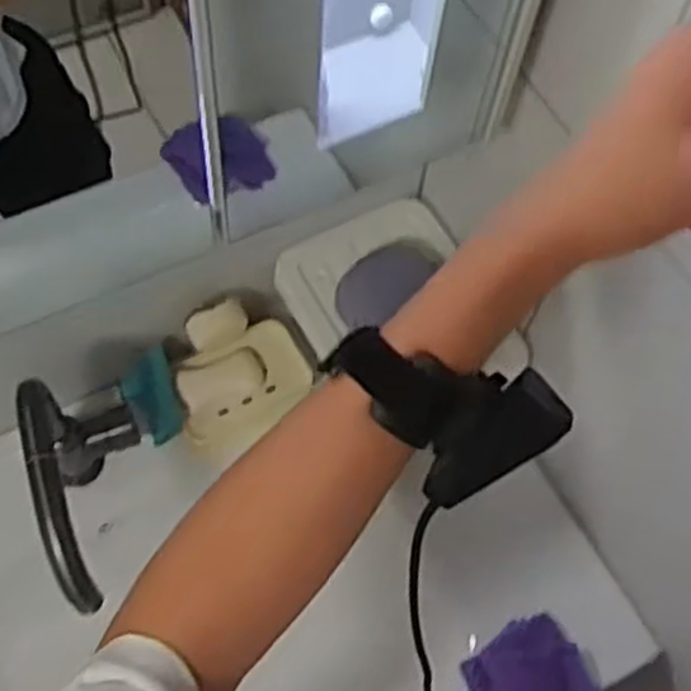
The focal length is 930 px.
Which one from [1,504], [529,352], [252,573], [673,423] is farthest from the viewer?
[1,504]

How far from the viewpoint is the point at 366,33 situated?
2.160ft

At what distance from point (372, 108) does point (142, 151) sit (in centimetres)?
60.5

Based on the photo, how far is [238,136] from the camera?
1.032 m

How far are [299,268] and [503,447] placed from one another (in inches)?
19.14

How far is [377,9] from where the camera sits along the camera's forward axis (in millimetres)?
652

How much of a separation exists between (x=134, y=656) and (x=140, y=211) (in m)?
0.961

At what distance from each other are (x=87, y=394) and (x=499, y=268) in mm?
615

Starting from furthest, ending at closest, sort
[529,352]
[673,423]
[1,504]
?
[1,504]
[529,352]
[673,423]

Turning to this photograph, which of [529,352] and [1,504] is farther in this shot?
[1,504]

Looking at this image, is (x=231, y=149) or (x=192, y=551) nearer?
(x=192, y=551)

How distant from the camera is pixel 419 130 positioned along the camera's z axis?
2.829 ft

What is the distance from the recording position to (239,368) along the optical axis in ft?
2.886

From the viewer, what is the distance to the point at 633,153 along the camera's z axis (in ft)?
1.084

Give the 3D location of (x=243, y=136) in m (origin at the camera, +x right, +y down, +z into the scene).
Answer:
(-0.114, -0.232, 1.032)

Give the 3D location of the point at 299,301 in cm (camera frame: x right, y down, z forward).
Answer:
(-4.4, -4.1, 87.5)

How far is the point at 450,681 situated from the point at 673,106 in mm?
659

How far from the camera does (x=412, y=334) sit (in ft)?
1.227

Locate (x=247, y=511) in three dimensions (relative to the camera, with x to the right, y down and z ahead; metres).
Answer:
(-0.041, 0.069, 0.384)

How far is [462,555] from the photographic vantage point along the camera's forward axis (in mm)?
877

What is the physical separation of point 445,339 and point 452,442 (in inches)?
2.55

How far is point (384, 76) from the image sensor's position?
0.683m

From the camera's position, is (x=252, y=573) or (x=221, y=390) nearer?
(x=252, y=573)
